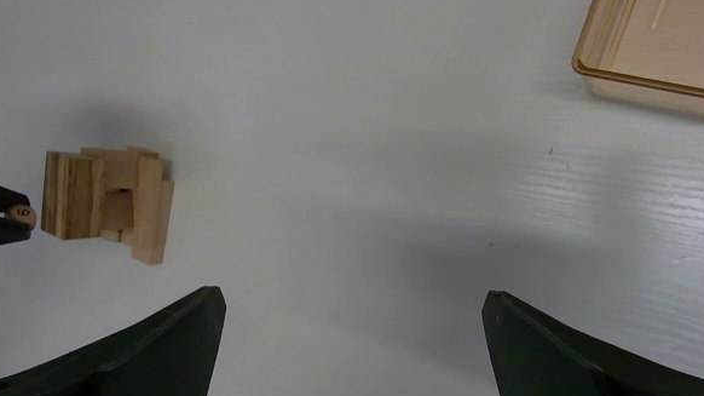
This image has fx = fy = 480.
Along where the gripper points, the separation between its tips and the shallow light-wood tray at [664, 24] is 0.15 m.
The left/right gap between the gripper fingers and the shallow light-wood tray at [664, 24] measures 0.16 m to the right.
